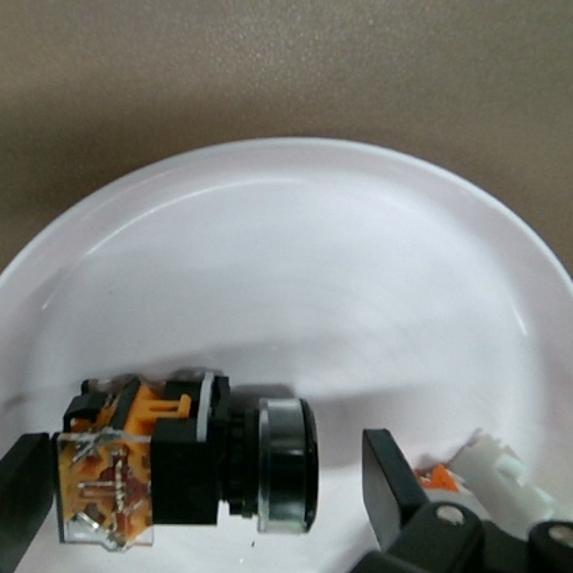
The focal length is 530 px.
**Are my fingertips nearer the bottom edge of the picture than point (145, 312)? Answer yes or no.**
yes

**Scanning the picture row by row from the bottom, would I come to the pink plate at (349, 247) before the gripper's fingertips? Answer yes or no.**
no

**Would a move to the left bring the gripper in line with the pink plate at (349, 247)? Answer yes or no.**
no

